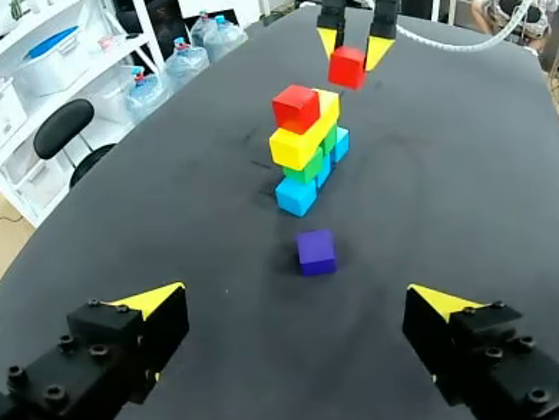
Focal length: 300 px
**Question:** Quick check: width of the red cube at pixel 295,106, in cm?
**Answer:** 4.0 cm.

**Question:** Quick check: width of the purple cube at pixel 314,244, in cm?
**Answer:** 3.1 cm.

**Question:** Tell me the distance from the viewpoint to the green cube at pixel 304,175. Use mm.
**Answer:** 290 mm.

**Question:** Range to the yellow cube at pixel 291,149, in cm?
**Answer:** 26.3 cm.

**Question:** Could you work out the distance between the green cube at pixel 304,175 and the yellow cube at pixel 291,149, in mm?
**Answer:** 37 mm.

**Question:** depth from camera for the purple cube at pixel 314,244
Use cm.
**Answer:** 26.0 cm.

